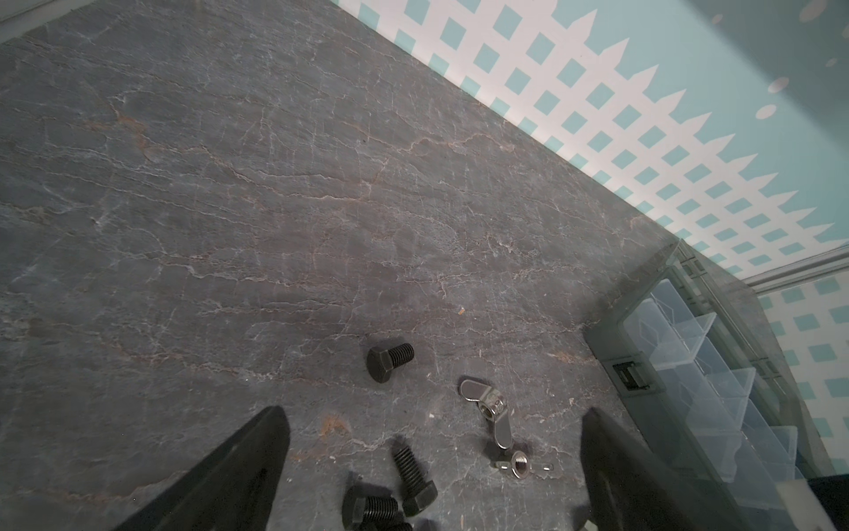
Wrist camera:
The black screw near (364, 509), left of the hand or right of it?
A. right
B. left
B
Still short of the black bolt near (384, 360) after the jaws advance 9 in straight ahead?
A. No
B. Yes
A
Which direction, up or down in its own view, must the hand go to point right at the black screw near (364, 509)?
A. down
B. up
A
How far is it, along the gripper's heading, from the fingertips to the black screw near (364, 509)?
A. 2.1 in
B. 1.3 in
B
